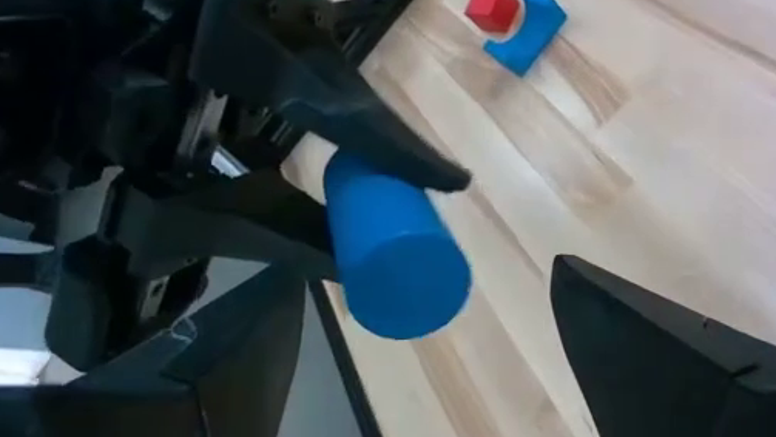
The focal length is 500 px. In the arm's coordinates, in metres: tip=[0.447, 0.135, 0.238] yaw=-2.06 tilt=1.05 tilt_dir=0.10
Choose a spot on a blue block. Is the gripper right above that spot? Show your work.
Blue block: at (516, 51)
Spot straight below the gripper: (446, 283)
Error right in the picture ≈ -0.081 m (measured parallel to the ground, though from here the point appears right of the landing spot)
Error up in the picture ≈ 0.250 m
Picture right, in the arm's axes = (cos(yaw), sin(yaw)) = (cos(-2.06), sin(-2.06)) = (-0.470, -0.883)
Picture up, in the arm's axes = (-sin(yaw), cos(yaw)) = (0.883, -0.470)
Move = error right · picture right + error up · picture up = -0.081 · (-0.470, -0.883) + 0.250 · (0.883, -0.470) = (0.259, -0.046) m
New position = tip + move = (0.447, 0.135) + (0.259, -0.046) = (0.706, 0.089) m
Length of the move = √(0.259² + (-0.046)²) = 0.263 m
Lined up (within 0.02 m)? 0.263 ≥ 0.02, so no
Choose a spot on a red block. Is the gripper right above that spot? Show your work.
Red block: at (492, 6)
Spot straight below the gripper: (446, 283)
Error right in the picture ≈ -0.090 m (measured parallel to the ground, though from here the point appears right of the landing spot)
Error up in the picture ≈ 0.297 m
Picture right, in the arm's axes = (cos(yaw), sin(yaw)) = (cos(-2.06), sin(-2.06)) = (-0.470, -0.883)
Picture up, in the arm's axes = (-sin(yaw), cos(yaw)) = (0.883, -0.470)
Move = error right · picture right + error up · picture up = -0.090 · (-0.470, -0.883) + 0.297 · (0.883, -0.470) = (0.305, -0.060) m
New position = tip + move = (0.447, 0.135) + (0.305, -0.060) = (0.752, 0.075) m
Length of the move = √(0.305² + (-0.060)²) = 0.311 m
Lined up (within 0.02 m)? 0.311 ≥ 0.02, so no
